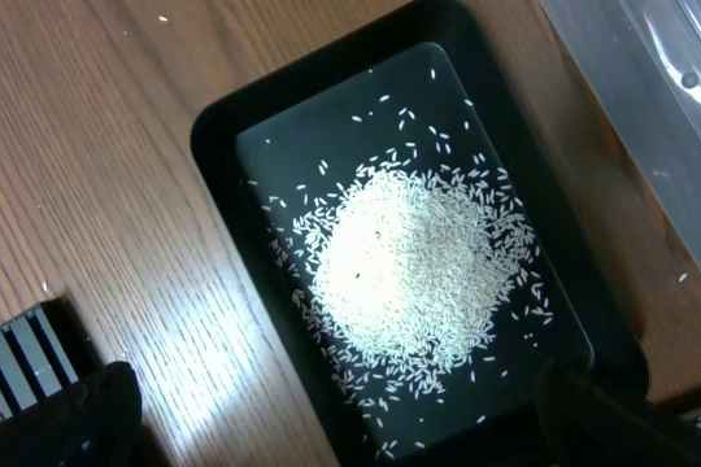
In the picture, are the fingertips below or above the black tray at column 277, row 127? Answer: Below.
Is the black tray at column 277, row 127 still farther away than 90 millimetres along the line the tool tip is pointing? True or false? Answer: True.
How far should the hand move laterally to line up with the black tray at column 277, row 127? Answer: Left: 0.039 metres.
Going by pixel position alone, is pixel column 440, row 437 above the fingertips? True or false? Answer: False.
